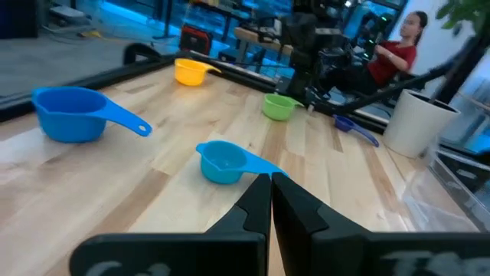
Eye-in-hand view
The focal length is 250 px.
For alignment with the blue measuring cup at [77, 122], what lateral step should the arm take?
21.7 centimetres left.
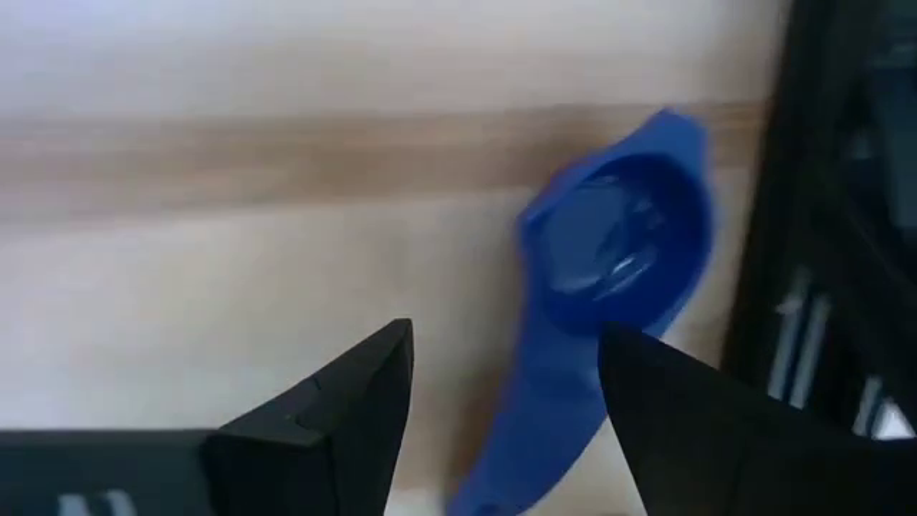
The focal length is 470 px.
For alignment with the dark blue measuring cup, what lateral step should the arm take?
3.7 centimetres right.
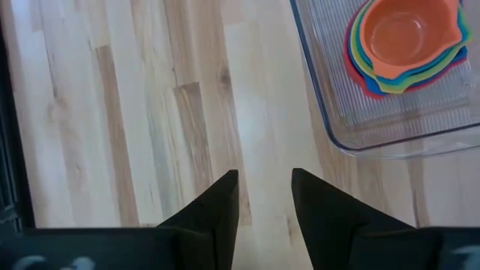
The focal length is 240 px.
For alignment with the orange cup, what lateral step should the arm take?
11.8 centimetres right.
